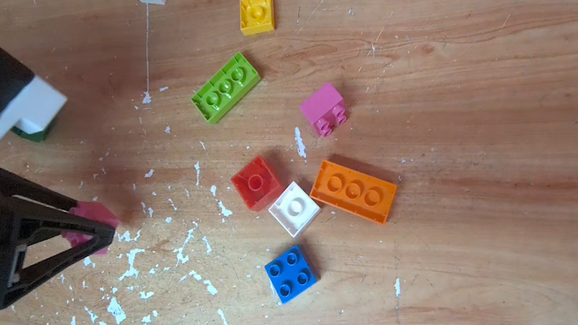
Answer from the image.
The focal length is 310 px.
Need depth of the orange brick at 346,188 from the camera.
250 millimeters

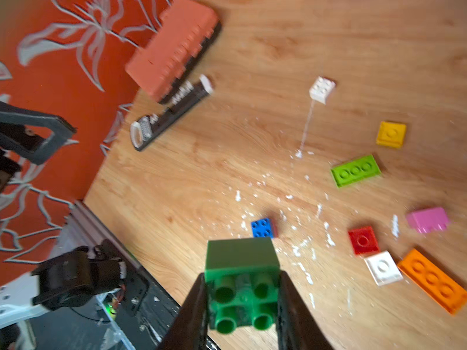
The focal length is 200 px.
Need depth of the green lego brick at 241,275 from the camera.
84 millimeters

